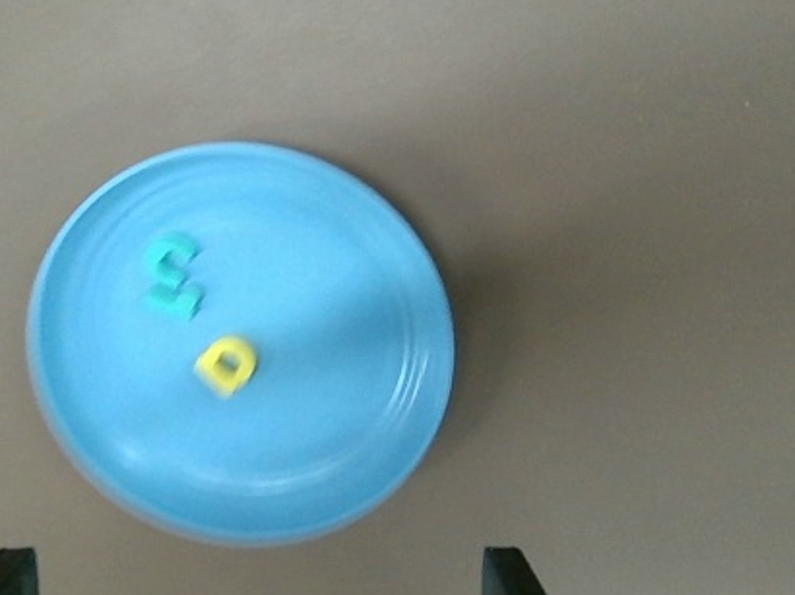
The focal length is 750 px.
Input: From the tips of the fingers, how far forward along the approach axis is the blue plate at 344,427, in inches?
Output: 8 inches.
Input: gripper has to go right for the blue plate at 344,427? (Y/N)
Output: Y.
